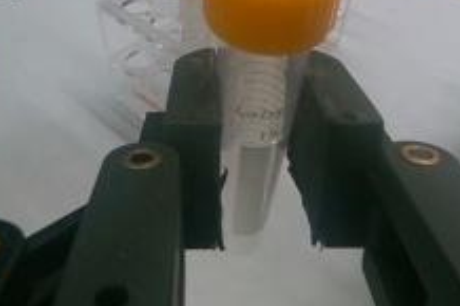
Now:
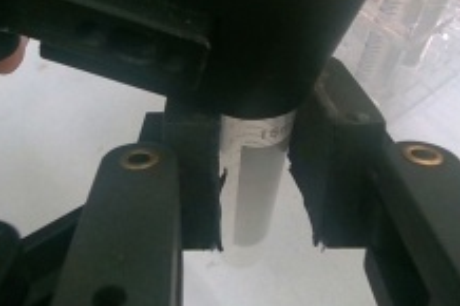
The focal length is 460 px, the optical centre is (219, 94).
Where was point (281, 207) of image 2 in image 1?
hidden
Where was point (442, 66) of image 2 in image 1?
hidden
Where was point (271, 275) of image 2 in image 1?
hidden
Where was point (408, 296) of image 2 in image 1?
on the gripper
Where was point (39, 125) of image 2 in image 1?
out of view
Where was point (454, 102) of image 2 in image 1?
hidden
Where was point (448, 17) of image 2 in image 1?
hidden
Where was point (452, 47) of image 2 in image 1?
hidden
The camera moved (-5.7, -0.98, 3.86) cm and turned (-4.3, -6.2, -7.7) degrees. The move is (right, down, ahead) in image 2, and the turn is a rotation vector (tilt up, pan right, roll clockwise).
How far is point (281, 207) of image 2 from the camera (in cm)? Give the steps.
In image 1: hidden, so can't triangulate
Depth ≈ 20.7 cm
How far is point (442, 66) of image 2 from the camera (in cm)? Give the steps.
In image 1: hidden, so can't triangulate
Depth ≈ 26.2 cm
